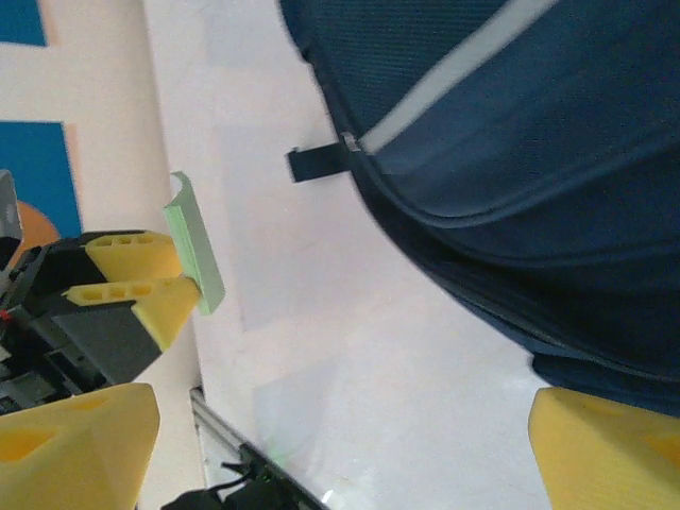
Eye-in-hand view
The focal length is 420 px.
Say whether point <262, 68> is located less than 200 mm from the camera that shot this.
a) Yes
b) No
b) No
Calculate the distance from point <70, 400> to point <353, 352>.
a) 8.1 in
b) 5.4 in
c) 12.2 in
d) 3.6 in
c) 12.2 in
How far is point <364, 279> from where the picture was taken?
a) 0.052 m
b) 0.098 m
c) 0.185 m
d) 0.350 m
d) 0.350 m
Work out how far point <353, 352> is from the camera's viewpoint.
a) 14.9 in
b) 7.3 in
a) 14.9 in
